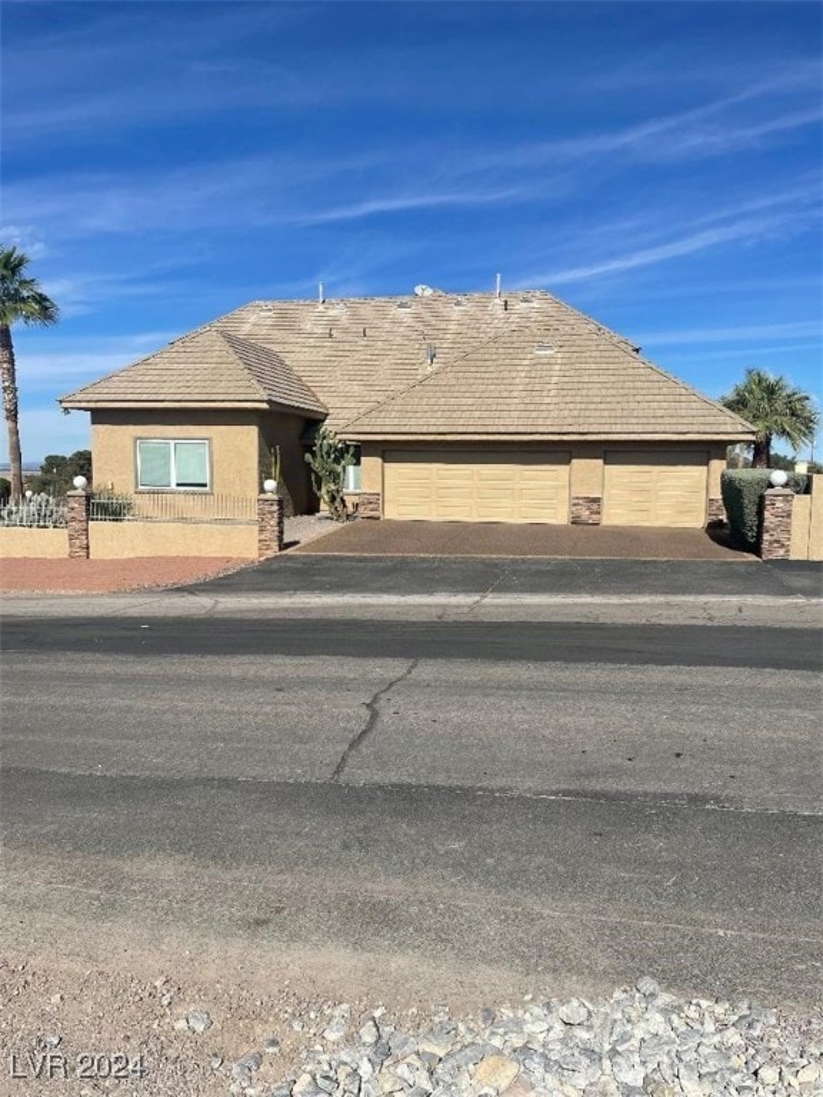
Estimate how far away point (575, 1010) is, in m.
3.547
